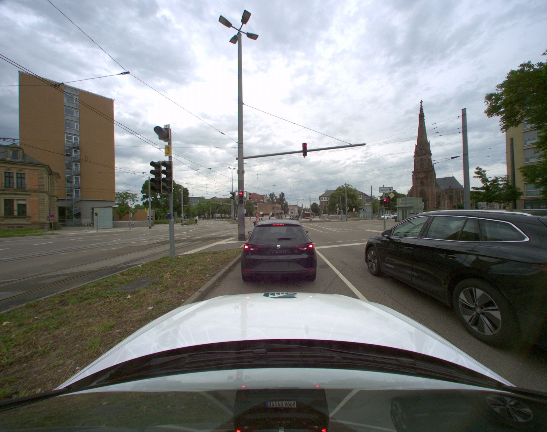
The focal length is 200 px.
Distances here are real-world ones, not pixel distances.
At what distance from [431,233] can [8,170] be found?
52.1 metres

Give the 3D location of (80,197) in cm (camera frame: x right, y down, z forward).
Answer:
(-5461, -469, 5663)

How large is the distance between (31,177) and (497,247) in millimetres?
52126

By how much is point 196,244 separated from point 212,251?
4705mm

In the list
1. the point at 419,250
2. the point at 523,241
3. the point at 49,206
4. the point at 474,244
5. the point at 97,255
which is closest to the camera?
the point at 523,241

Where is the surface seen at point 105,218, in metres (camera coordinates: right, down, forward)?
(-34.49, 0.69, 41.04)

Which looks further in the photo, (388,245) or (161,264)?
(161,264)

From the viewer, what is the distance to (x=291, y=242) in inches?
170

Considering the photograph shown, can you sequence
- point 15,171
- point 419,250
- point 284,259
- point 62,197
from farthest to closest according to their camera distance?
point 62,197 > point 15,171 > point 284,259 > point 419,250

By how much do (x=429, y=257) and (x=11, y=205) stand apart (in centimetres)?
5180

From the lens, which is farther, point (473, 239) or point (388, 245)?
point (388, 245)

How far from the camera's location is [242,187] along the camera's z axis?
13114 millimetres

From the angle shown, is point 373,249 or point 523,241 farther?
point 373,249

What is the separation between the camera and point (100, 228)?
133 feet

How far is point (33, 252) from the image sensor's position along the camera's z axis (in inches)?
448

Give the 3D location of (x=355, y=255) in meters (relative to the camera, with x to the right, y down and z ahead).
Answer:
(2.95, 1.52, 7.78)

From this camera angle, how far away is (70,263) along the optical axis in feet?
24.9

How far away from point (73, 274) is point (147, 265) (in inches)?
73.2

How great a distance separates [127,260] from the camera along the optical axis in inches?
317

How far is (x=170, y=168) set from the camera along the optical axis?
699 cm

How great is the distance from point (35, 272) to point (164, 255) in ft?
12.0

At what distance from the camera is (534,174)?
82.5 ft

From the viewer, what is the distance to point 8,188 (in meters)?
31.3
